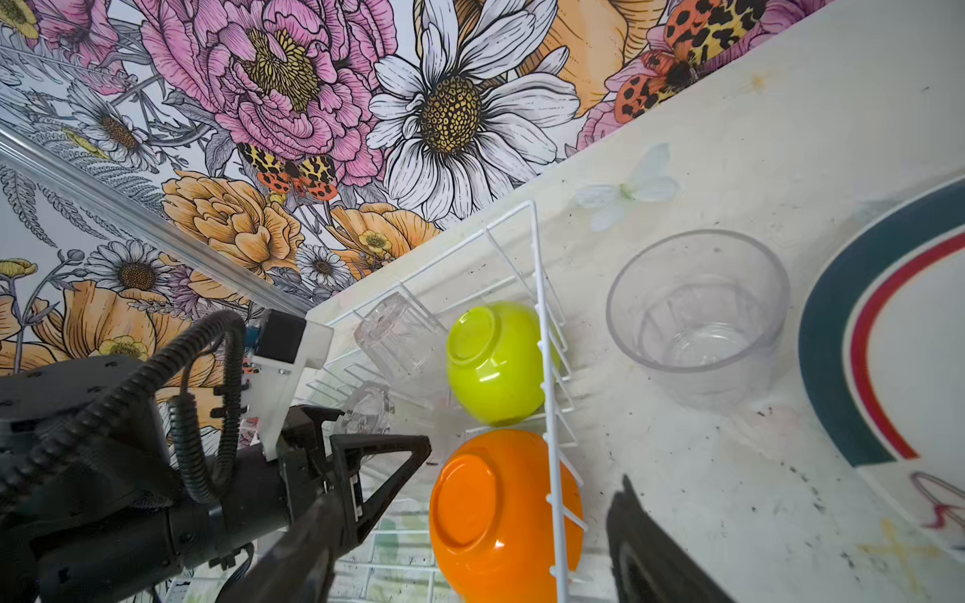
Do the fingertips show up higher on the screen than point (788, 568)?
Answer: yes
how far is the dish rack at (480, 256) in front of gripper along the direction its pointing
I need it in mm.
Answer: 409 mm
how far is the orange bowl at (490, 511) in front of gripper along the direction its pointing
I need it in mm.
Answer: 72 mm
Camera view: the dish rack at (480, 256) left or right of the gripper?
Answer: right
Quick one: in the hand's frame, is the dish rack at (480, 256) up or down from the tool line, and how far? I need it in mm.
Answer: down: 56 mm
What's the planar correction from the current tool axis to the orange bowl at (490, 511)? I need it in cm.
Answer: right: 1.3 cm, down: 10.2 cm
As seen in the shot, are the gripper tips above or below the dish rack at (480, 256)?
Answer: below
